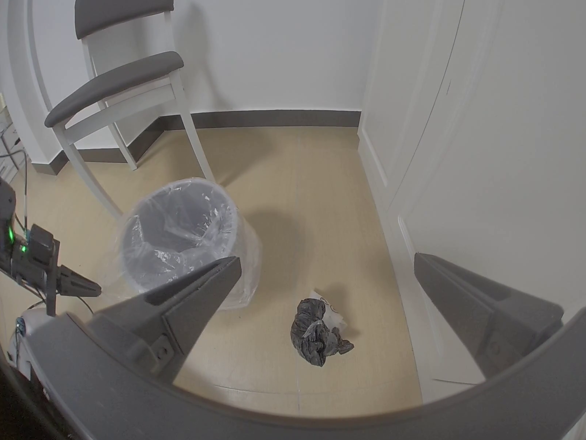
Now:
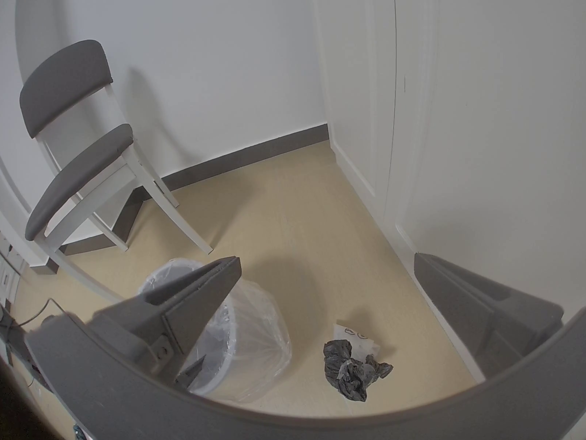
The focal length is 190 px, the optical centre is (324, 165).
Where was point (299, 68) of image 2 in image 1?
[350, 51]
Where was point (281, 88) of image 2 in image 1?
[328, 65]
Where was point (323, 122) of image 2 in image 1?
[358, 109]
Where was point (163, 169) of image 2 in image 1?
[194, 106]
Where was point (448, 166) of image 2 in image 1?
[465, 168]
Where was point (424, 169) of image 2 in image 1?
[442, 167]
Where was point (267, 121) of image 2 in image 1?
[305, 91]
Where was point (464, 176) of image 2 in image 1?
[476, 179]
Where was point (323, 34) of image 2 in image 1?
[385, 27]
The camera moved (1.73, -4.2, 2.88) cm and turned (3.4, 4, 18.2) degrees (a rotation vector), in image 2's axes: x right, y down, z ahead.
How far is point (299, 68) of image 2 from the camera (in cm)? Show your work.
In image 1: (350, 51)
Lens distortion: too large to triangulate
Depth ~ 74.4 cm
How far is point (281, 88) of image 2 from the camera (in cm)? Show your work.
In image 1: (328, 65)
Lens distortion: too large to triangulate
Depth ~ 76.8 cm
